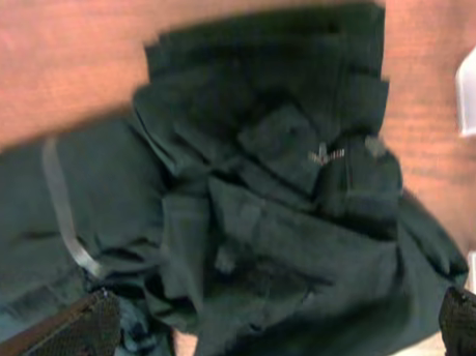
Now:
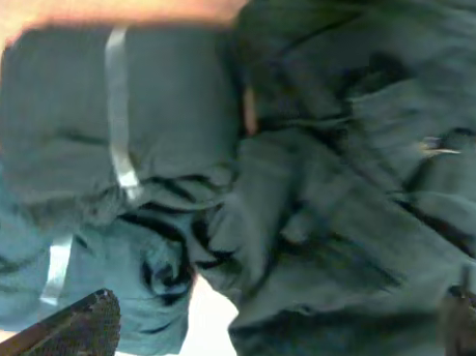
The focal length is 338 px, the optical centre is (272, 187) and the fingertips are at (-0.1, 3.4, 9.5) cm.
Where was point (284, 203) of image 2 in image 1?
[207, 241]
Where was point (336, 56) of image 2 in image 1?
[223, 105]
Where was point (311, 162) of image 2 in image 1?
[221, 201]
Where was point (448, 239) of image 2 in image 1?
[360, 231]
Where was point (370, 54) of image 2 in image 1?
[254, 93]
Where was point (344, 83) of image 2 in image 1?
[238, 124]
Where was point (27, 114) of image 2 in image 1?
out of view
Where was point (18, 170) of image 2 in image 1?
out of view
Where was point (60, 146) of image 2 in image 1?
[24, 246]
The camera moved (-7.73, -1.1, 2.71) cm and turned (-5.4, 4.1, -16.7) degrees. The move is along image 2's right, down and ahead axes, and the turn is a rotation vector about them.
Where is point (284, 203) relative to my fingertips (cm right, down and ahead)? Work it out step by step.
Match in image 1: (207, 241)
Lens distortion: small
Corrected for the turn = (207, 241) rotated by (5.4, -4.1, 16.7) degrees = (174, 185)
Disparity in x = 174 - 284 = -110 px
Pixels from centre = 174 - 272 = -98 px
Depth = (focal length * move right - pixels from centre * move ahead) / disparity = (338 * (-7.73) - (-98) * 2.71) / (-110) = (-2612.74 - (-265.58)) / (-110) = -2347.16 / (-110) = 21.3 cm
Right of the camera = (x - centre x) * depth / focal length = (284 - 272) * 21.3 / 338 = 0.8 cm
Down from the camera = (y - centre y) * depth / focal length = (203 - 187) * 21.3 / 338 = 1.0 cm
Offset = (right, down, depth) - fingertips = (0.8, 1.0, 21.3) - (-0.1, 3.4, 9.5) = (0.9, -2.4, 11.8) cm
Between the fingers? no
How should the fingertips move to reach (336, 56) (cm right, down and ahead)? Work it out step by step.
Match in image 1: (223, 105)
Lens distortion: small
Corrected for the turn = (223, 105) rotated by (5.4, -4.1, 16.7) degrees = (228, 55)
Disparity in x = 228 - 336 = -108 px
Pixels from centre = 228 - 272 = -44 px
Depth = (focal length * move right - pixels from centre * move ahead) / disparity = (338 * (-7.73) - (-44) * 2.71) / (-108) = (-2612.74 - (-119.24)) / (-108) = -2493.5 / (-108) = 23.1 cm
Right of the camera = (x - centre x) * depth / focal length = (336 - 272) * 23.1 / 338 = 4.4 cm
Down from the camera = (y - centre y) * depth / focal length = (56 - 187) * 23.1 / 338 = -9.0 cm
Offset = (right, down, depth) - fingertips = (4.4, -9.0, 23.1) - (-0.1, 3.4, 9.5) = (4.5, -12.4, 13.6) cm
Between the fingers? no
